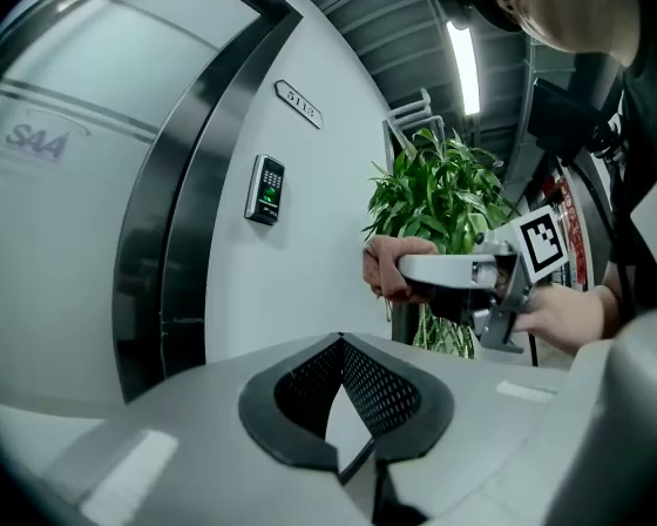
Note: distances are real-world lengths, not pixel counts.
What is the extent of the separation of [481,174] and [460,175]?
3.35 inches

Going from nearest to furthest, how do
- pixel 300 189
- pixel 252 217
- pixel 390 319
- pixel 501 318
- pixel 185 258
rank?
pixel 501 318 < pixel 185 258 < pixel 252 217 < pixel 300 189 < pixel 390 319

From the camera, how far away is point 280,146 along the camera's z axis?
496mm

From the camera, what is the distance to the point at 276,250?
48.4 cm

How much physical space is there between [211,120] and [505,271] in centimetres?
58.0

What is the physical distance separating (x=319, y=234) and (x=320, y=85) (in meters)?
0.81

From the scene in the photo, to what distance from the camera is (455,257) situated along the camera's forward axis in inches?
5.86

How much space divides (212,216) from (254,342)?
1.005ft

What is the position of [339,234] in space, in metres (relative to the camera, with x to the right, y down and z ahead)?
(0.045, -0.118, 0.717)

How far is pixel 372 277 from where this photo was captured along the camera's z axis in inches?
7.70

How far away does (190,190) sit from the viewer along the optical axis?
0.28m

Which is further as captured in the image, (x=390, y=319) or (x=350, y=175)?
(x=390, y=319)

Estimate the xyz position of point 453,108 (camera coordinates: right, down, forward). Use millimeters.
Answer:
(1652, -2057, 1529)

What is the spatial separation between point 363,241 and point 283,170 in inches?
20.80

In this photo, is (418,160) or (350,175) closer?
(418,160)

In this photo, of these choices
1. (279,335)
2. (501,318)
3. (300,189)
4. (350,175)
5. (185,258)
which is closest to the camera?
(501,318)

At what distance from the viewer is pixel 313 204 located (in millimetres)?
607

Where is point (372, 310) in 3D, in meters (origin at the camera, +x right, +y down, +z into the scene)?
(0.231, 0.255, 0.912)

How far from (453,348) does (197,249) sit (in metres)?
0.95

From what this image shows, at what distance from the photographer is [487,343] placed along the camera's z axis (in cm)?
14.2

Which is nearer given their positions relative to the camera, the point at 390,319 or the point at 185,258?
the point at 185,258

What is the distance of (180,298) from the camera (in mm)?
271

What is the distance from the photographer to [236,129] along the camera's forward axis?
0.34 m
